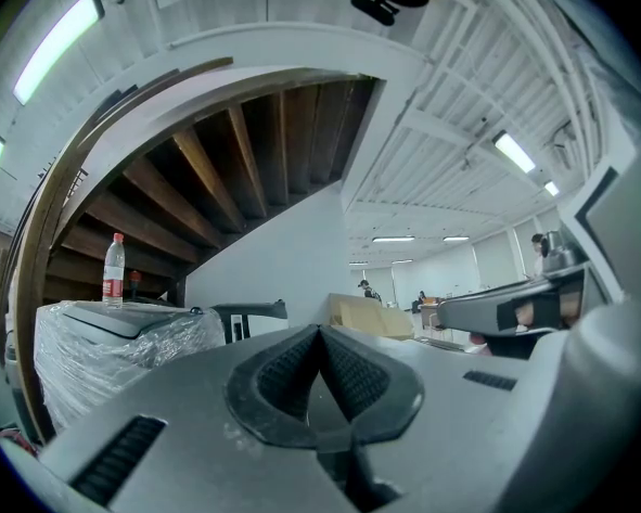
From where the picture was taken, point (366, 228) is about 12 feet away.
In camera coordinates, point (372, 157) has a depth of 5 feet.
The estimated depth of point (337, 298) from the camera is 5 feet.
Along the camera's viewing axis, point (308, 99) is 2 feet out.
